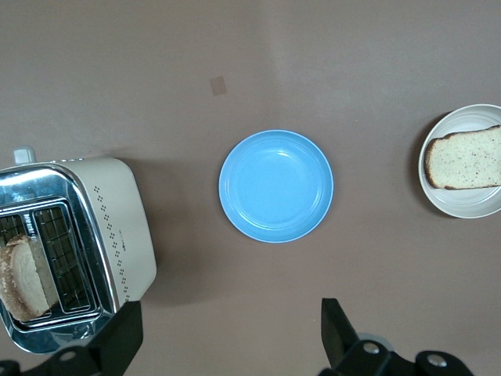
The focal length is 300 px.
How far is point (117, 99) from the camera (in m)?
0.53
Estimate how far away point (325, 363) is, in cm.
60.6
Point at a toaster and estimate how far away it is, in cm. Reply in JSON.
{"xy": [79, 207], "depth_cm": 37.0}
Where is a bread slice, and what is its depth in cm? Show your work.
Pixel: (462, 160)
Edge pixels: (462, 132), (462, 189)
Apparent size = 189 - 132 = 57 px
Actual size ≈ 9.9 cm
Distance from the camera = focal length · actual size / apparent size = 300 · 9.9 / 57 = 52.1 cm
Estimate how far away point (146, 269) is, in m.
0.50
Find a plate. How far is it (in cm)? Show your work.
Pixel: (275, 178)
Edge pixels: (219, 186), (333, 186)
Apparent size = 333 - 219 = 114 px
Actual size ≈ 20.0 cm
Distance from the camera = focal length · actual size / apparent size = 300 · 20.0 / 114 = 52.6 cm
